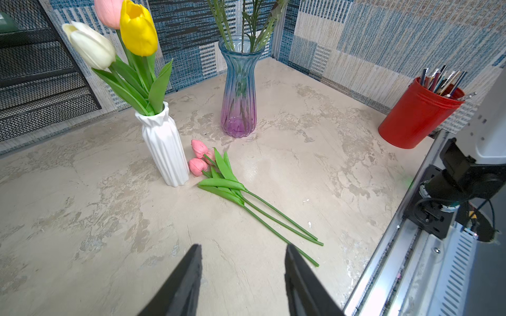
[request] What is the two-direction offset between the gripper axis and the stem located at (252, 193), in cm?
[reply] Aligning the claw with the stem located at (252, 193) in the gripper's frame takes 1.5 centimetres to the right and 15.8 centimetres down.
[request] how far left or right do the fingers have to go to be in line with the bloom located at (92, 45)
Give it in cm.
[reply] Just about 14.9 centimetres to the left.
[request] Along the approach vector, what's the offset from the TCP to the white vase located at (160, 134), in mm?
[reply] About 214 millimetres, forward only.
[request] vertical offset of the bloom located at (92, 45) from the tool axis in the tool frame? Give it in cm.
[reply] In gripper coordinates, the vertical correction needed to align with the bloom located at (92, 45) is 9.8 centimetres up.
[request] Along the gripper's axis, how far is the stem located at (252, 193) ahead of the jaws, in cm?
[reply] 24.3 centimetres ahead.
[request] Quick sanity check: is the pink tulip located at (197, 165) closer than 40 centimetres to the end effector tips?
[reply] yes
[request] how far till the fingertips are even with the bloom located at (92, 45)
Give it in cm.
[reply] About 13.6 centimetres, forward only.
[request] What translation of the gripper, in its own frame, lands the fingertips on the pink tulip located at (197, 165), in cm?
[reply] Go 10.8 centimetres to the left, 11.9 centimetres down and 29.0 centimetres forward.
